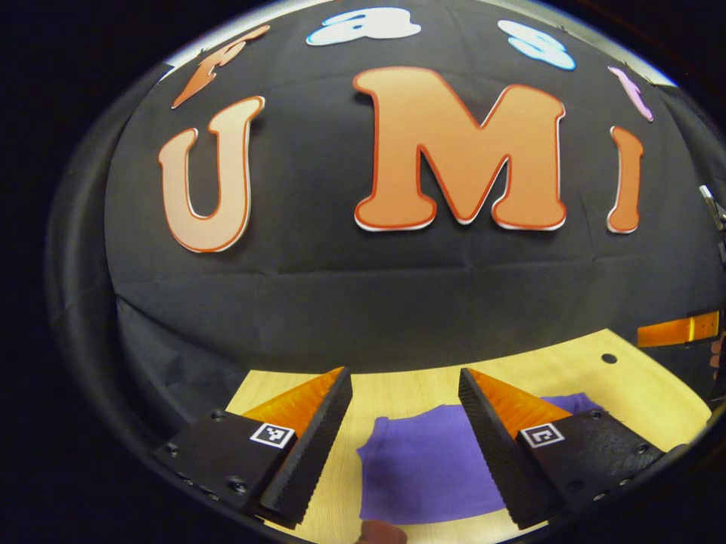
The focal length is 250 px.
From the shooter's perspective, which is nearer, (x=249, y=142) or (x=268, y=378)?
(x=249, y=142)

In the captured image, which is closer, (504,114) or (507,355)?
(504,114)

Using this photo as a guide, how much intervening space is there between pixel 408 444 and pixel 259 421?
388 millimetres

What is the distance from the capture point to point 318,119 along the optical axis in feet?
0.97

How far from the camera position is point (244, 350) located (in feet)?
1.78

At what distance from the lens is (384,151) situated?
0.989 feet

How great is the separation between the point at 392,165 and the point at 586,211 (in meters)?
0.36

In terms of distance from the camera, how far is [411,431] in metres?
0.35

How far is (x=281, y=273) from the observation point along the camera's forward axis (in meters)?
0.42

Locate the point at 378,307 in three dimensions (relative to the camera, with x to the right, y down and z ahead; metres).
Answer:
(0.026, 0.072, 0.420)

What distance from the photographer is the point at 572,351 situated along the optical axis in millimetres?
442

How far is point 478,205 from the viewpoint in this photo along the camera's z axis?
309 mm

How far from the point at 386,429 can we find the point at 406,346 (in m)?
0.20

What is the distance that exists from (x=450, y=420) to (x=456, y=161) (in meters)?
0.51

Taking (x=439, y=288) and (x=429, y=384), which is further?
(x=429, y=384)

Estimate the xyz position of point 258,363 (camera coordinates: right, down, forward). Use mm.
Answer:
(-287, 268, 557)

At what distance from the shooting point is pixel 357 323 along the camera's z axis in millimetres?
443
